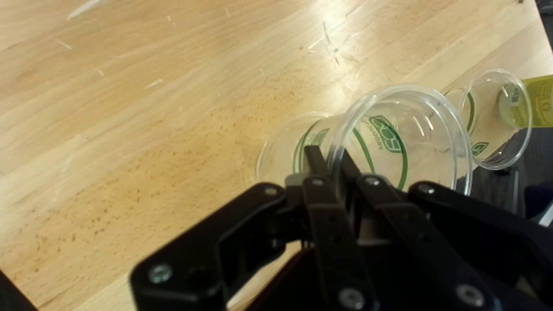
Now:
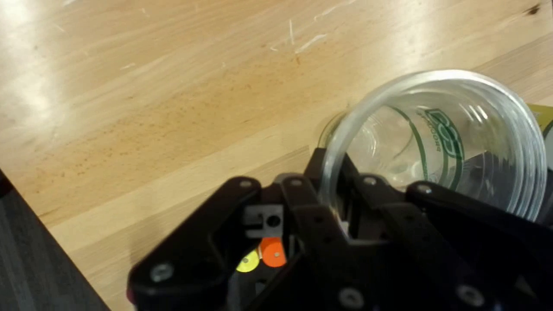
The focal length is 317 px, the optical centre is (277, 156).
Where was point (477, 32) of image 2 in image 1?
[482, 21]
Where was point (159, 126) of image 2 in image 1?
[196, 152]
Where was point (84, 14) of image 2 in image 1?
[98, 26]
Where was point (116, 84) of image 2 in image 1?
[141, 106]
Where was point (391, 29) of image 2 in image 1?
[414, 23]
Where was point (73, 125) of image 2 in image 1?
[86, 166]
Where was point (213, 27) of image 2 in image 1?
[247, 32]
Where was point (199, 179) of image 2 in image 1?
hidden
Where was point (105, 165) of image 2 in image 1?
[132, 214]
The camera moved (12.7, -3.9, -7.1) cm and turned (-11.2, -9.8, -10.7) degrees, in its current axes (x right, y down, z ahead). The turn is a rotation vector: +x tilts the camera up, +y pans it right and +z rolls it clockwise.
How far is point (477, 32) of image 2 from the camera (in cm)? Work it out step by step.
Match in image 1: (482, 21)
Lens distortion: small
Corrected for the turn = (482, 21) rotated by (11.2, 9.8, 10.7) degrees = (636, -30)
Parallax in x = 636 - 477 = 159 px
Pixels from centre = 636 - 277 = 359 px
Depth = (focal length * move right - pixels from centre * move ahead) / parallax = (317 * 12.7 - 359 * (-7.1)) / 159 = (4025.9 - (-2548.9)) / 159 = 6574.8 / 159 = 41.4 cm
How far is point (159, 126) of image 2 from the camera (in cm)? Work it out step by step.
Match in image 1: (196, 152)
Lens distortion: small
Corrected for the turn = (196, 152) rotated by (11.2, 9.8, 10.7) degrees = (258, 80)
Parallax in x = 258 - 159 = 99 px
Pixels from centre = 258 - 277 = -19 px
Depth = (focal length * move right - pixels from centre * move ahead) / parallax = (317 * 12.7 - (-19) * (-7.1)) / 99 = (4025.9 - 134.9) / 99 = 3891 / 99 = 39.3 cm
